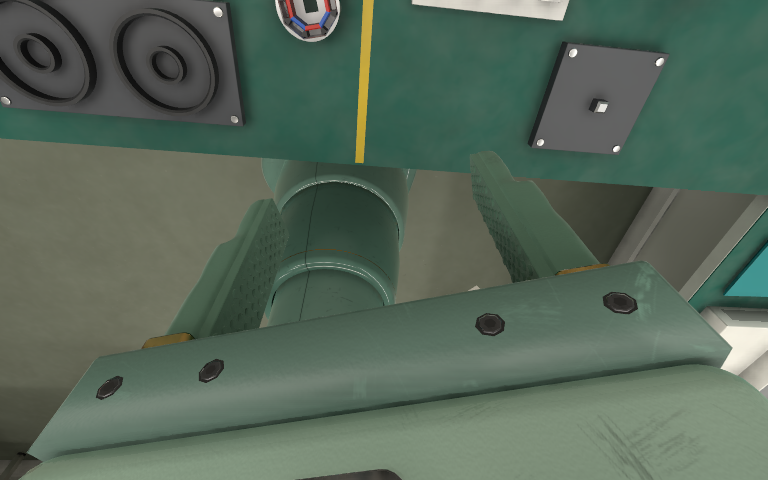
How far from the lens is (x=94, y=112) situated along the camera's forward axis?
382mm

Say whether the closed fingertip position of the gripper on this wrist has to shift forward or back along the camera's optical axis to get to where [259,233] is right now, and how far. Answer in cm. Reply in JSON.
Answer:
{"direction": "back", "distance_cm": 2.0}

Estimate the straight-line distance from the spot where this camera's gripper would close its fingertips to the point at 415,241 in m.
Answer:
1.367

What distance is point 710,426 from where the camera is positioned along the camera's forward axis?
4.1 cm

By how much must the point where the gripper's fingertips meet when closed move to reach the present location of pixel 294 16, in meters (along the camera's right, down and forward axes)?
(-0.079, -0.191, 0.179)

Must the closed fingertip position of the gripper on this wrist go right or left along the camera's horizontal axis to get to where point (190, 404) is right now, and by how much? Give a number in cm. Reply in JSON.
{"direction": "left", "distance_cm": 2.8}

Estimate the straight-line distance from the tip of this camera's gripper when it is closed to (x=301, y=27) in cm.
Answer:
26.7

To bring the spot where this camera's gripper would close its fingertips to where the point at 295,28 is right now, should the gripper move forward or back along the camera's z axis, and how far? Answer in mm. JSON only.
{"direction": "forward", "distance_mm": 192}

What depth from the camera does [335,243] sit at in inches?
23.71

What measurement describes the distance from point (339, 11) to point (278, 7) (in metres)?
0.055

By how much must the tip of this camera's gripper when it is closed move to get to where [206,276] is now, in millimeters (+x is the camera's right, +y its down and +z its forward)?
(-52, 30, -39)

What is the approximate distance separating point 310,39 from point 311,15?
0.026m

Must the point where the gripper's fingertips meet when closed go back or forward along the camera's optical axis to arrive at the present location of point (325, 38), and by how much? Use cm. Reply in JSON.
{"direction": "forward", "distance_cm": 20.6}

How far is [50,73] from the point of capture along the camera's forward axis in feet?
1.177

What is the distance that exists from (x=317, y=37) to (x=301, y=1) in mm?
36

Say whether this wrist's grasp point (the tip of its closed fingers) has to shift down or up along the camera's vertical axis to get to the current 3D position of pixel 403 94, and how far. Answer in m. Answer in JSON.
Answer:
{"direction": "up", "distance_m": 0.143}

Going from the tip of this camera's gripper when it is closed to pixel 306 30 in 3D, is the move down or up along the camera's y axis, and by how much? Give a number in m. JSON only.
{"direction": "up", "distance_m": 0.180}

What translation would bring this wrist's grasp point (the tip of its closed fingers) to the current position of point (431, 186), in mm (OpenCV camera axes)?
(187, -187, 1206)

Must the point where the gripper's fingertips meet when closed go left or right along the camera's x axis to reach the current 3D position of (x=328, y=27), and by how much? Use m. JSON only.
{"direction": "left", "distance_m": 0.050}

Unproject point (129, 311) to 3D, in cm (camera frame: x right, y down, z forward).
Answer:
(-123.2, 34.6, 171.2)
